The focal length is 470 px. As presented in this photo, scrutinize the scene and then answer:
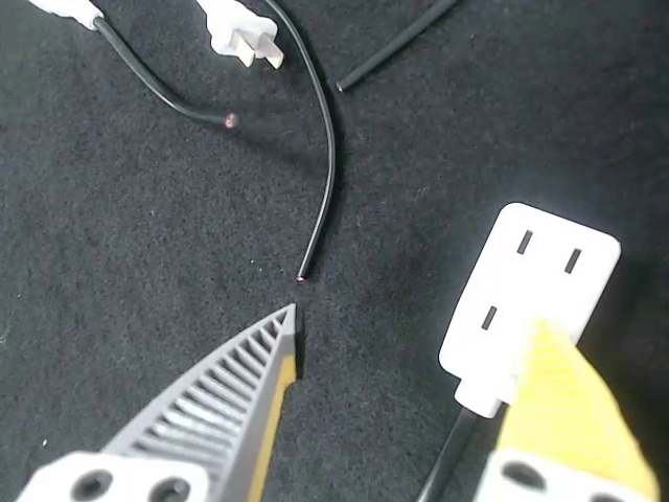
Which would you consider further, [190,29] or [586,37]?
[190,29]

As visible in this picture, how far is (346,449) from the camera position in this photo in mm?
150

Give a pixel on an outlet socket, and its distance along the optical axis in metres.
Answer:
(529, 282), 0.123 metres

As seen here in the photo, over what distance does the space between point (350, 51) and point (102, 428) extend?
0.550ft

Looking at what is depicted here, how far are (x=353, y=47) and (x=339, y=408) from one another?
121 millimetres

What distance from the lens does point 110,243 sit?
0.192 m

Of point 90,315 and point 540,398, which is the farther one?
point 90,315

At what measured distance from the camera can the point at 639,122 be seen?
132mm

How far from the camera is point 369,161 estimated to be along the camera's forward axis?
0.158 metres

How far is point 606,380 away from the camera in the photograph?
0.420ft

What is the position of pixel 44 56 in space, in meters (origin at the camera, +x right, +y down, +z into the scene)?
(-0.127, -0.086, 0.217)

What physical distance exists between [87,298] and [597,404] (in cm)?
18.0

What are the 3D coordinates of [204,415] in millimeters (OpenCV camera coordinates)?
(-22, 31, 88)

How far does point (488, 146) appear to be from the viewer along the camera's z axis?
0.475ft

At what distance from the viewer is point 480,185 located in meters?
0.144

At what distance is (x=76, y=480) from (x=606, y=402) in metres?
0.090

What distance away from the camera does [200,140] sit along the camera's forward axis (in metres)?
0.182

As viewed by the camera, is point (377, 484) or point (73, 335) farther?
point (73, 335)
